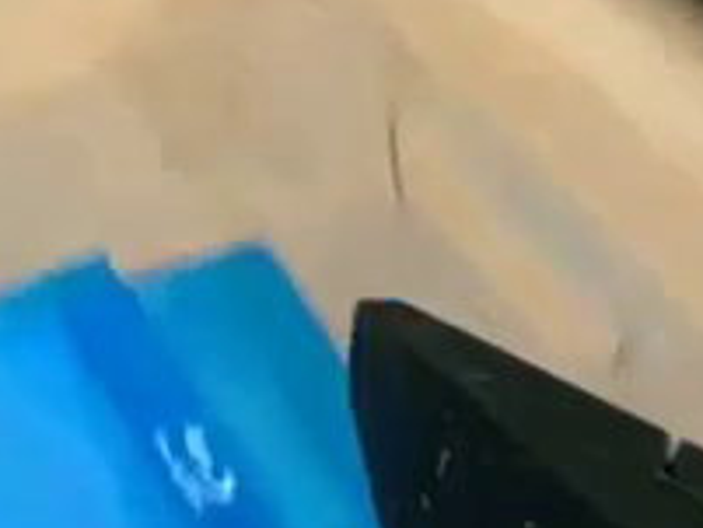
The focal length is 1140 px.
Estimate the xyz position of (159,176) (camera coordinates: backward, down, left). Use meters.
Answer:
(-0.365, -0.028, 0.062)

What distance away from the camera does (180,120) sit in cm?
38.3

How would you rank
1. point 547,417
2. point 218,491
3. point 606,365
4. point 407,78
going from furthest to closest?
1. point 407,78
2. point 606,365
3. point 218,491
4. point 547,417

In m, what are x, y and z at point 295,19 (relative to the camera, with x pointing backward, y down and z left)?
(-0.424, -0.090, 0.021)

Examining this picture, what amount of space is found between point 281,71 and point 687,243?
13.8 centimetres

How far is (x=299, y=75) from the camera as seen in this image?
404 mm

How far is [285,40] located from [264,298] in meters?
0.138

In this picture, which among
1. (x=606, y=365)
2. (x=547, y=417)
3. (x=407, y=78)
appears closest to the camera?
(x=547, y=417)

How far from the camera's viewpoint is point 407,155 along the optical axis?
384 mm

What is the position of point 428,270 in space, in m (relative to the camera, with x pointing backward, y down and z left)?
(-0.355, 0.001, -0.021)

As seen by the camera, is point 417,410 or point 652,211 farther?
point 652,211

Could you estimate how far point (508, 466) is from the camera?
84 mm

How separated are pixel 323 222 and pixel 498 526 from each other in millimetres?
277

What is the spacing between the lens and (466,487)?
9.0 cm

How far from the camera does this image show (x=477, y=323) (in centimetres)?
34.5

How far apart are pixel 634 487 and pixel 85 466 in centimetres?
20.5

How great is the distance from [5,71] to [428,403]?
0.329 meters

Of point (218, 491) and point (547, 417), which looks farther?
point (218, 491)

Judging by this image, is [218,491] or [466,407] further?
[218,491]

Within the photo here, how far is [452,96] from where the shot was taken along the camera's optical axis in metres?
0.405

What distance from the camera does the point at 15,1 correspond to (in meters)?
0.414

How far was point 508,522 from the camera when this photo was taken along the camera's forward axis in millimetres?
85

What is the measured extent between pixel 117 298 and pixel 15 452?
52 mm
